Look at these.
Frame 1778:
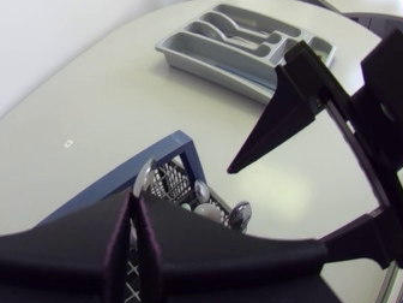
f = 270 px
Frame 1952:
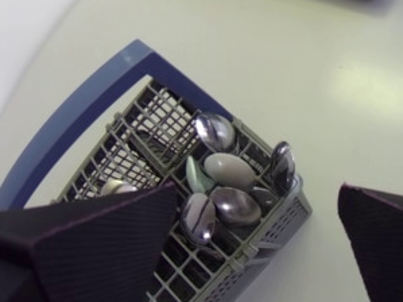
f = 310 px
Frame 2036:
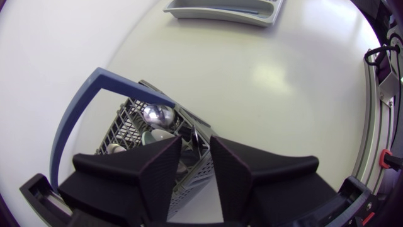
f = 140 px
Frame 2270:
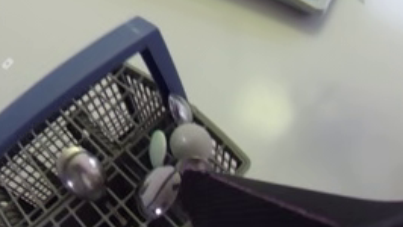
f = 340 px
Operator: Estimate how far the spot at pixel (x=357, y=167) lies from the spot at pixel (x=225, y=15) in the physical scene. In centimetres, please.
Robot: ~26 centimeters
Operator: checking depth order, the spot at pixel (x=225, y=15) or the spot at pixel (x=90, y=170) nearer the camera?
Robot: the spot at pixel (x=90, y=170)
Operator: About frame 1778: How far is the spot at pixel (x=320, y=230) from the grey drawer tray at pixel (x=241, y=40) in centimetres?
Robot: ~49 centimeters
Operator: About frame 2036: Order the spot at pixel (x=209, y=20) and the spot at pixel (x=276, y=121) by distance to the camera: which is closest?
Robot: the spot at pixel (x=276, y=121)
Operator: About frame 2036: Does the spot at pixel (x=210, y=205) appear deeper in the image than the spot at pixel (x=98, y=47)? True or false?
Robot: false
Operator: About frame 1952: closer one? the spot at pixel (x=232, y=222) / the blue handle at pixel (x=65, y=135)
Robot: the blue handle at pixel (x=65, y=135)
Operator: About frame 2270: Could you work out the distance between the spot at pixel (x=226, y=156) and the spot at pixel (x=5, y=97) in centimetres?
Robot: ~34 centimeters
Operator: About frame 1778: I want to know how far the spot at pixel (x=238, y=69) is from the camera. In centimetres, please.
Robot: ~58 centimeters
